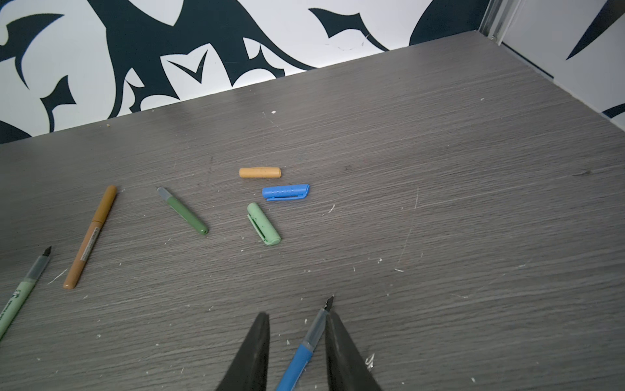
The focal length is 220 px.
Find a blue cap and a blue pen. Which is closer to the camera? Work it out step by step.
Blue cap: at (285, 192), depth ≈ 26.7 cm
Blue pen: at (304, 352), depth ≈ 17.4 cm
Depths: 17.4 < 26.7
Closer: blue pen
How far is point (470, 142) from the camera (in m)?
0.274
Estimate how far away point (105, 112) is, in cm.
50.7
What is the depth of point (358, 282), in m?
0.205
